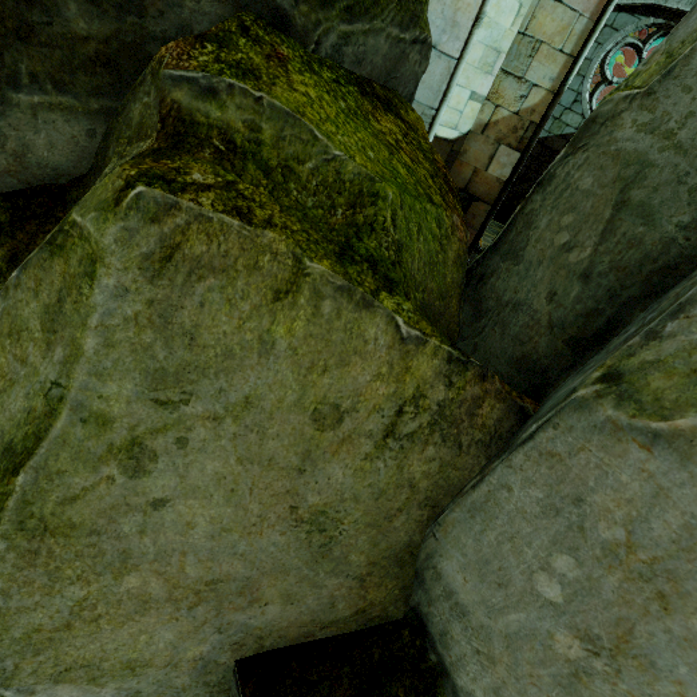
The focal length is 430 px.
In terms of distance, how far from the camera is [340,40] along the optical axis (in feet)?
7.28

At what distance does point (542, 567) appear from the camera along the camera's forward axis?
48.4 inches

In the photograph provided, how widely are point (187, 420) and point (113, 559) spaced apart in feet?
1.85

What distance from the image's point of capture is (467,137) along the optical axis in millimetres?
6308

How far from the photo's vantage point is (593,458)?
44.0 inches

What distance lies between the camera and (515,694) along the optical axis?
4.24 feet

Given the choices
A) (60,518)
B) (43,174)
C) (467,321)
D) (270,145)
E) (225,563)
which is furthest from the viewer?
(467,321)

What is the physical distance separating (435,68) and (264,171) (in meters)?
4.34

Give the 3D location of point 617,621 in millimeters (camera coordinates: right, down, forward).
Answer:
(696, 705, 1057)

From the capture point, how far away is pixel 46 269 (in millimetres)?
1420

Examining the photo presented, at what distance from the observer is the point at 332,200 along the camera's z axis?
170 centimetres

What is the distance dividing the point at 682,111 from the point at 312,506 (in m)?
2.14

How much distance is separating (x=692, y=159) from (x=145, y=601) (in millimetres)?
2650

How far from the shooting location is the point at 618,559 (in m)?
1.05

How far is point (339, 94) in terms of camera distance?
2040 mm

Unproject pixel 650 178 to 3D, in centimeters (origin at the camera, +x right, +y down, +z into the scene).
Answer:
(127, -71, 174)

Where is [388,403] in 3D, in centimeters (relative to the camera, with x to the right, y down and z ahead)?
(15, 20, 154)

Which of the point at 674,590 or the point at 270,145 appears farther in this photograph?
the point at 270,145

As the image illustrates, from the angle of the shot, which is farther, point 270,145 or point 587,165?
point 587,165

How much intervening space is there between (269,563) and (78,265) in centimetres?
121

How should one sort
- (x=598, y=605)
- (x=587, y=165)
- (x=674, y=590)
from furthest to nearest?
(x=587, y=165)
(x=598, y=605)
(x=674, y=590)

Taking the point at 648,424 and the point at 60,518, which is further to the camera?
the point at 60,518

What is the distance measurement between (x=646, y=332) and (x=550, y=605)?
0.83 metres
